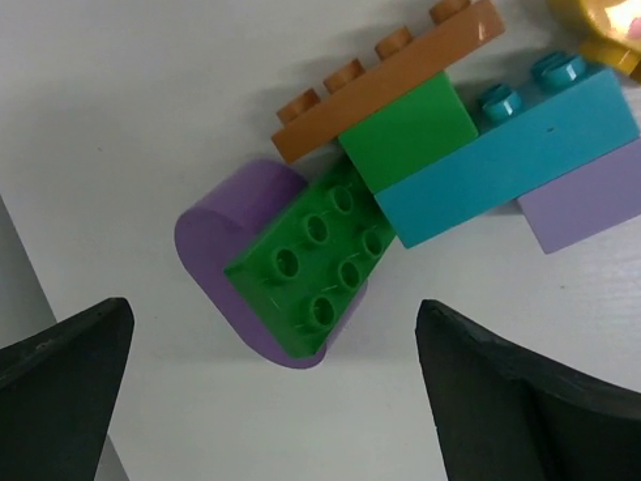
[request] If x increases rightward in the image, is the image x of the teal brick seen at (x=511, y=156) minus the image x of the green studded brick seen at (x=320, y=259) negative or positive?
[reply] positive
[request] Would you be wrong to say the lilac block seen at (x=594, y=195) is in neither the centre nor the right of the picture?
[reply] yes
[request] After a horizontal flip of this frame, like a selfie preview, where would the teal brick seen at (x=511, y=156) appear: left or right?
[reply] left
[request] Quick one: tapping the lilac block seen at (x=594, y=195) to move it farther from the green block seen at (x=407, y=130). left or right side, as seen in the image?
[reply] left
